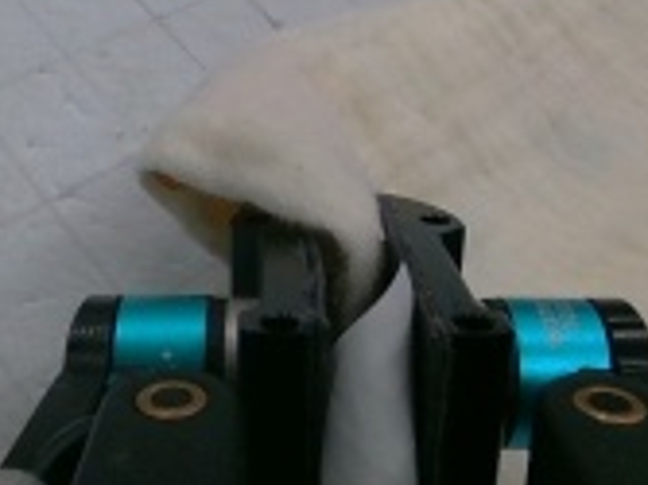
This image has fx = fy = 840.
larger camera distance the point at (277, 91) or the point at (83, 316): the point at (277, 91)
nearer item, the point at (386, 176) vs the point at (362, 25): the point at (386, 176)
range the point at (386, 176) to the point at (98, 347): 6.9 cm
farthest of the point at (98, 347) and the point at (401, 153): the point at (401, 153)
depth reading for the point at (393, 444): 8.5 cm
